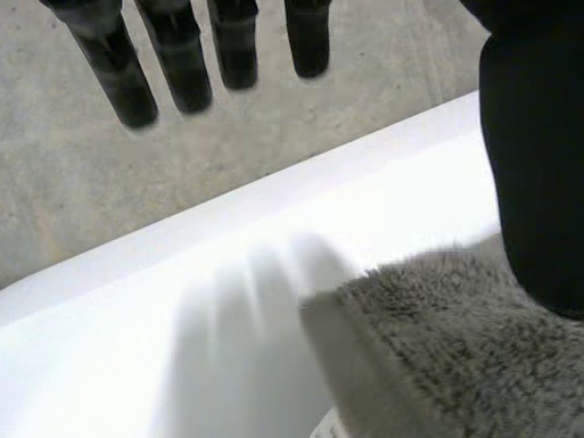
Query: Find the depth of pixel (150,192). [centimetres]
Result: ~50.7 centimetres
Query: Could you estimate how far pixel (444,140) is from the camera in centimetres?
Result: ~39.4 centimetres
Query: How far is pixel (277,153) from me, looking through this camera in centimetres?
Result: ~51.9 centimetres
